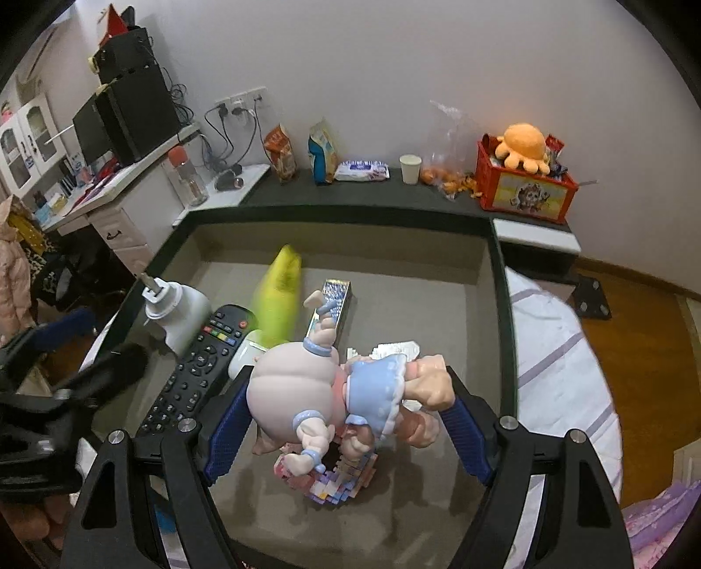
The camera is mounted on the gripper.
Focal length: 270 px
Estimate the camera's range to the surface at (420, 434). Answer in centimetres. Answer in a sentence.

The distance between the lens and the surface at (420, 434) is 9.1 centimetres.

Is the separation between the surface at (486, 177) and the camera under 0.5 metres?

No.

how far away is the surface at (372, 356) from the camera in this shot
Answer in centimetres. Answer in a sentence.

The surface at (372, 356) has a depth from the camera of 15.3 centimetres.

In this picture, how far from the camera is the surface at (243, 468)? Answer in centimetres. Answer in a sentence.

The z-distance from the camera to the surface at (243, 468) is 14.2 centimetres.

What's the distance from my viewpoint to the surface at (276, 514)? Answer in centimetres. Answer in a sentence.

In camera coordinates, the surface at (276, 514) has a depth of 12.2 centimetres.

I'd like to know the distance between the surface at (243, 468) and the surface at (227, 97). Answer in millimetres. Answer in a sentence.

The distance of the surface at (243, 468) from the surface at (227, 97) is about 1190 millimetres.

